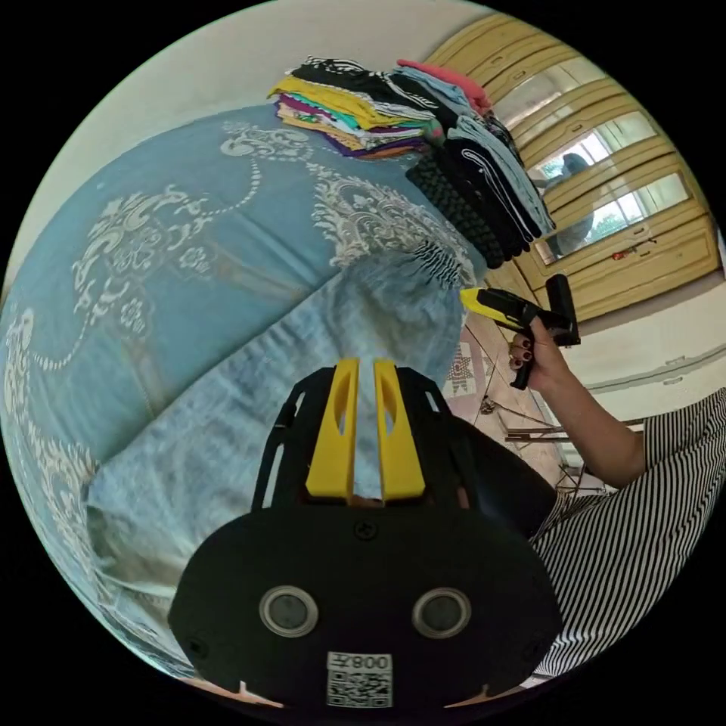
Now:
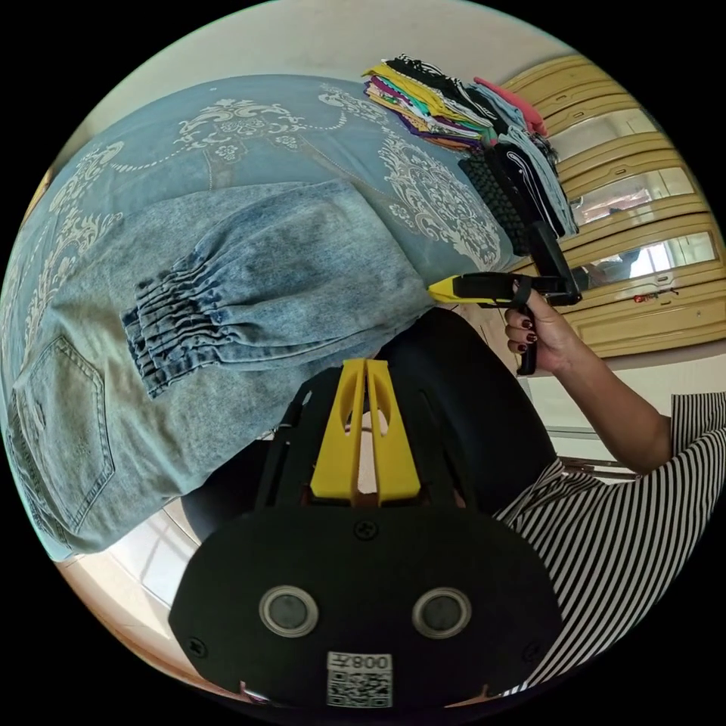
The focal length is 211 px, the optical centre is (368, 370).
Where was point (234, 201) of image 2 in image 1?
[181, 419]
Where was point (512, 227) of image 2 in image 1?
[482, 240]
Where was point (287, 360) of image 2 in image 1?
hidden
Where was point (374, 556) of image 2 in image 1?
on the gripper
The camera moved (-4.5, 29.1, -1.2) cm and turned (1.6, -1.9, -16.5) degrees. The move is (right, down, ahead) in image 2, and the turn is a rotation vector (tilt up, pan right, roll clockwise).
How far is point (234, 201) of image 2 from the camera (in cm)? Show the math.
Match in image 1: (181, 419)
Lens distortion: too large to triangulate
Estimated depth ≈ 25.1 cm
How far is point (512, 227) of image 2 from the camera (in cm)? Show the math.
Match in image 1: (482, 240)
Lens distortion: too large to triangulate
Estimated depth ≈ 66.6 cm
